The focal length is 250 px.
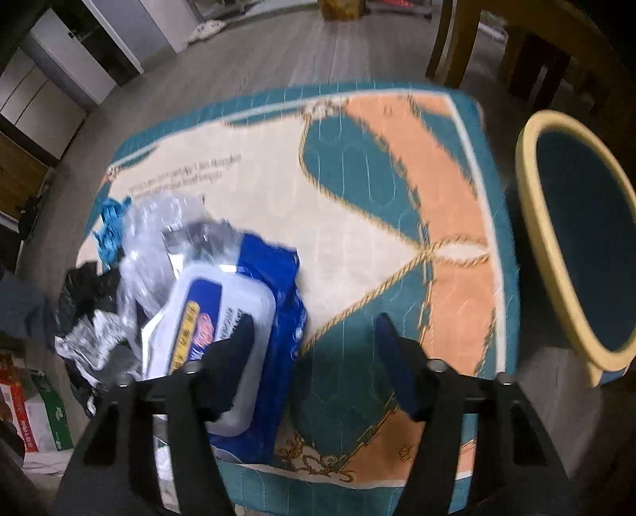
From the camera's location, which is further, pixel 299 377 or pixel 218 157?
pixel 218 157

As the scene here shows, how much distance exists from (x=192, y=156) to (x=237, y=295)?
182 millimetres

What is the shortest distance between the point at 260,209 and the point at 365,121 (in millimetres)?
120

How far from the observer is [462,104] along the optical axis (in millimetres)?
174

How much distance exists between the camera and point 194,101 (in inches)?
26.05

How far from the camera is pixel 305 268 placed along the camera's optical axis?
0.166 meters

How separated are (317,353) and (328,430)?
5.4cm

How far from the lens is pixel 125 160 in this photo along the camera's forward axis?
0.259 meters

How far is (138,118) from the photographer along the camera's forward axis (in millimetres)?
761

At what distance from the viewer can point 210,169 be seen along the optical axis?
0.211 meters

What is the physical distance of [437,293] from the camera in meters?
0.142

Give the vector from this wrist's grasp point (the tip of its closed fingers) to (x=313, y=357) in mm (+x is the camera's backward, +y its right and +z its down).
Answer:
(-19, -2, 25)

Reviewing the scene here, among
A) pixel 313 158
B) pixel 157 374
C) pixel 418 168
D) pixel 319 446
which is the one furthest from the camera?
pixel 313 158

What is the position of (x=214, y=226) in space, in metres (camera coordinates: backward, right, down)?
(-0.138, -0.061, -0.020)

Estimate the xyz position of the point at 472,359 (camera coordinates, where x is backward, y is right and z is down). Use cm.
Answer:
(-12.3, 10.0, 6.4)

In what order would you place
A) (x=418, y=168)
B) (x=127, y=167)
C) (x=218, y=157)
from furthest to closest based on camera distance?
(x=127, y=167) → (x=218, y=157) → (x=418, y=168)

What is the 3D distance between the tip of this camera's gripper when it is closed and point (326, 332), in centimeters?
2.4

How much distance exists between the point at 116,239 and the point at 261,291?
167 mm

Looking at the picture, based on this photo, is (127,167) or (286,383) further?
(127,167)

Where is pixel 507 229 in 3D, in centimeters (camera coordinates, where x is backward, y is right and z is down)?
(-13.8, 14.1, -2.2)

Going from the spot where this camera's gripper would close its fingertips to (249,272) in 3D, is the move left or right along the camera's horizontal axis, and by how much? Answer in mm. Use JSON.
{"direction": "left", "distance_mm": 40}

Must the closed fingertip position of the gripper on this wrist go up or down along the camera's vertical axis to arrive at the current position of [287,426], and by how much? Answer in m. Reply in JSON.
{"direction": "down", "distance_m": 0.076}

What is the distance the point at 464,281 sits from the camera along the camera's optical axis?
139 millimetres

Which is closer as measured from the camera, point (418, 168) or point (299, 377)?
point (299, 377)

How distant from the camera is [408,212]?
16.0 cm

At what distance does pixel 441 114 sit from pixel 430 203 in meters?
0.101

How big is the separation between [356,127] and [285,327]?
0.563ft
